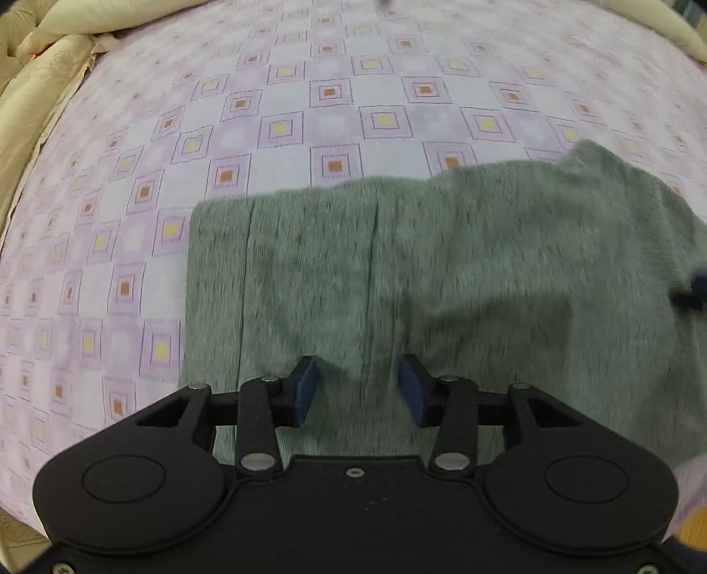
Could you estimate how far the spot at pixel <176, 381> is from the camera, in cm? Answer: 16.8 centimetres
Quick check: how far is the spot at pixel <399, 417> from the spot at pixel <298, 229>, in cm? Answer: 10.4 centimetres
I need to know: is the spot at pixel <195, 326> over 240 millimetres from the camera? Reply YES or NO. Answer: NO
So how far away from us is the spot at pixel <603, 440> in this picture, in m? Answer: 0.056 metres
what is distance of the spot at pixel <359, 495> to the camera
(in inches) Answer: 2.0 inches
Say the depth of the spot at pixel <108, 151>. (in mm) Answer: 247 millimetres
